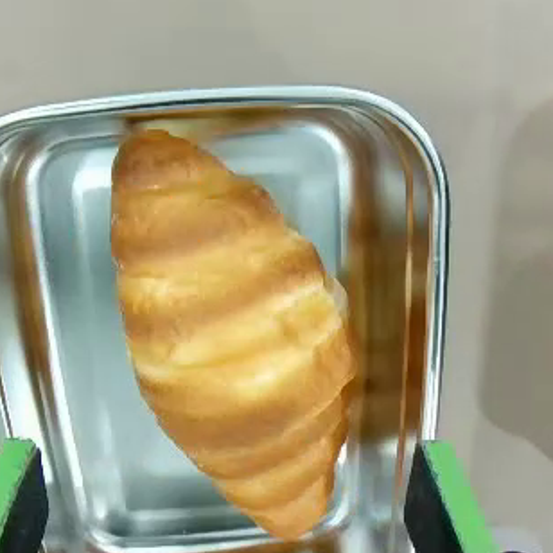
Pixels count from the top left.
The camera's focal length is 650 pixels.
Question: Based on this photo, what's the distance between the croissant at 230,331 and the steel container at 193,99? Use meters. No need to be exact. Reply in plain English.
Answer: As the crow flies, the croissant at 230,331 to the steel container at 193,99 is 0.06 m.

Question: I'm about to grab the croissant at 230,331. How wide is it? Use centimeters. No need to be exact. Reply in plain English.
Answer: The croissant at 230,331 is approximately 6 cm in width.

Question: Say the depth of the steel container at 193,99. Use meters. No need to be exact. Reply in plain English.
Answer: In camera coordinates, the steel container at 193,99 has a depth of 0.15 m.

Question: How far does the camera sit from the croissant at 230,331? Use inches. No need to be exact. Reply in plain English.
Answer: From the lens, the croissant at 230,331 is about 7 in away.

